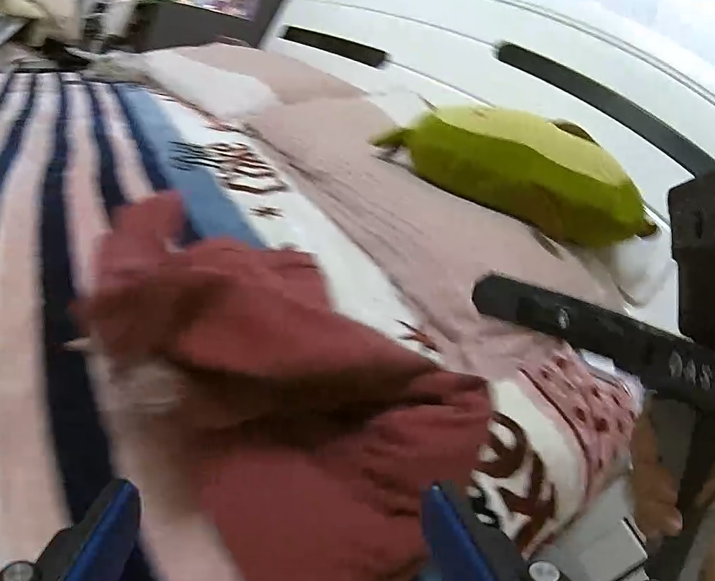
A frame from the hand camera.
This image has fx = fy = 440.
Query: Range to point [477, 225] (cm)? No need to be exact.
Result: 51 centimetres
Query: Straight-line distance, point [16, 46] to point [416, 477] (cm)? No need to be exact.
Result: 197 centimetres
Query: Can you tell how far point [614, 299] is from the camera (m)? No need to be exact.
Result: 0.59 metres
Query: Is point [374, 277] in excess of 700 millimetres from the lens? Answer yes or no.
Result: No
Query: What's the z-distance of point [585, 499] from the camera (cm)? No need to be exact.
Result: 35 centimetres
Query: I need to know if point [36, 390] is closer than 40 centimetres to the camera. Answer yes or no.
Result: Yes
